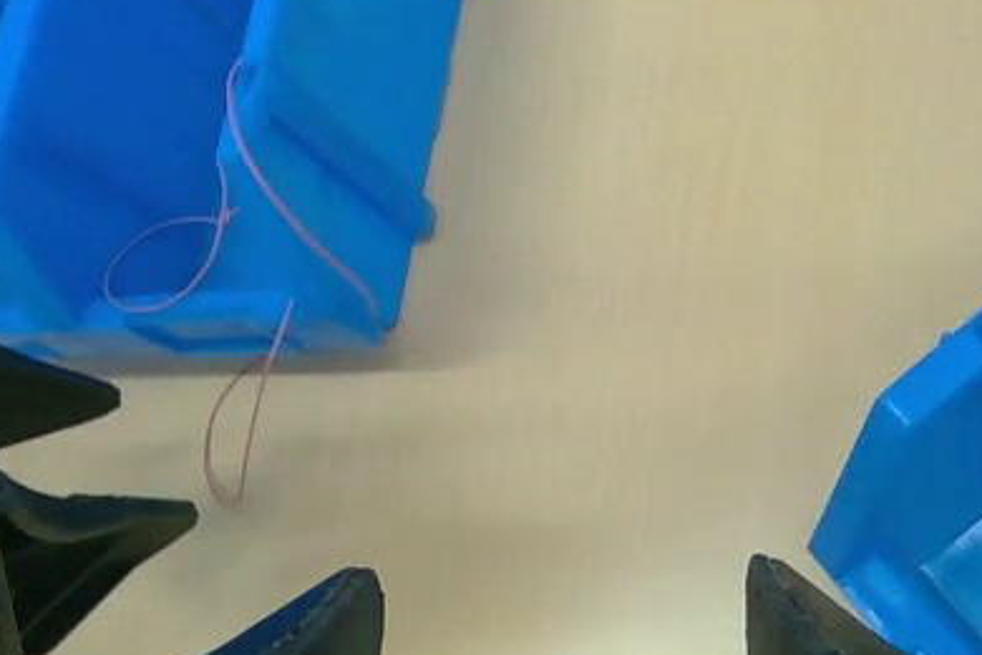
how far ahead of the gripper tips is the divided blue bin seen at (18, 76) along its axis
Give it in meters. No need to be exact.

Roughly 0.30 m ahead of the tips.

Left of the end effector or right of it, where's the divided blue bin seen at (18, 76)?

Left, as far as I can tell.

